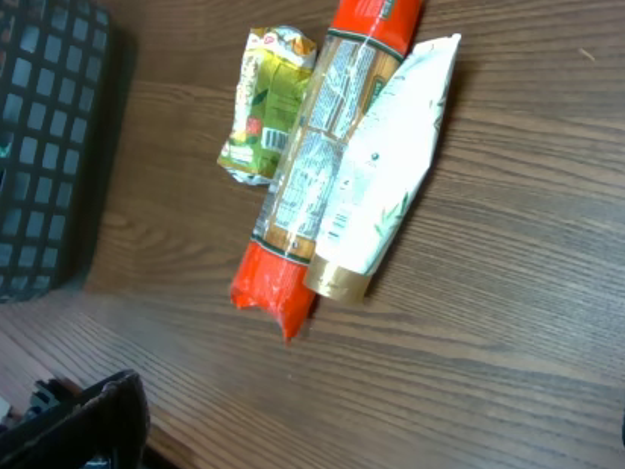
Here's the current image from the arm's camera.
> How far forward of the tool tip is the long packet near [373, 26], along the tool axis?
34 cm more.
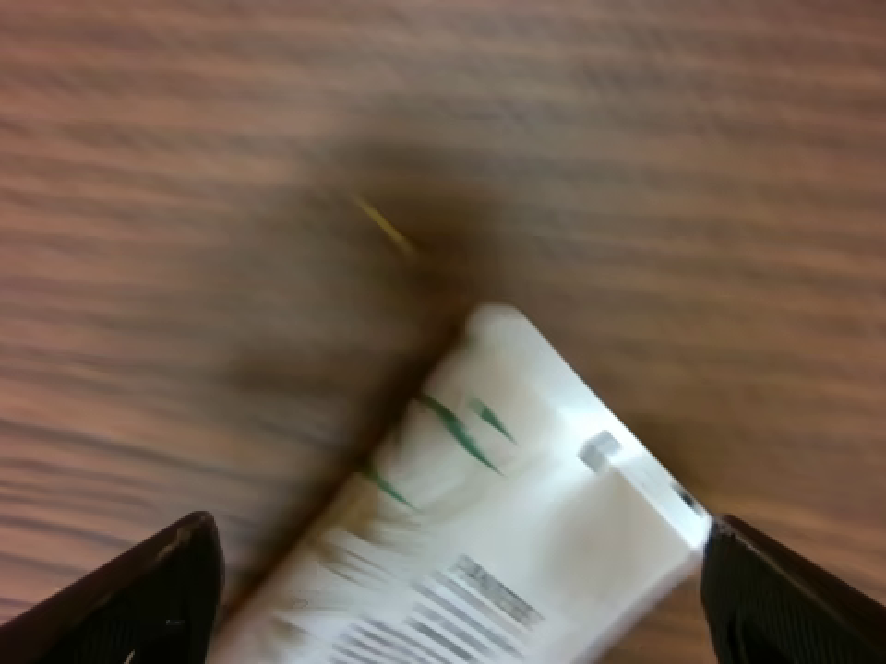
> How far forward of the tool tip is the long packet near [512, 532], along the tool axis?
3 cm more.
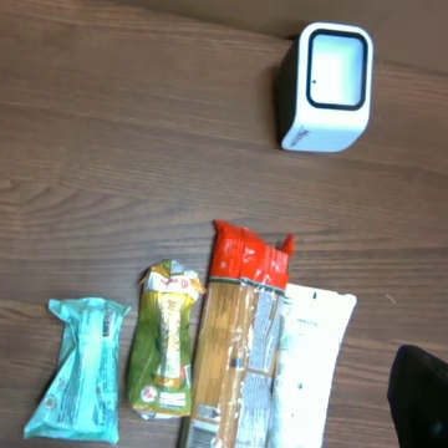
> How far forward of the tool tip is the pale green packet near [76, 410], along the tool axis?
17 cm more.
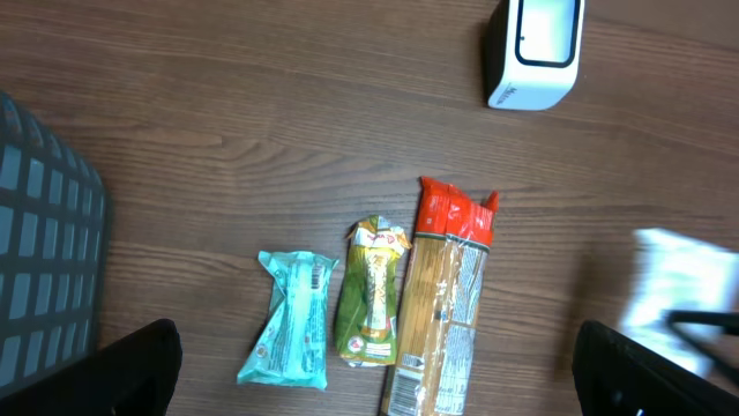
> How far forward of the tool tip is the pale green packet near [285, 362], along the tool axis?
17 cm more.
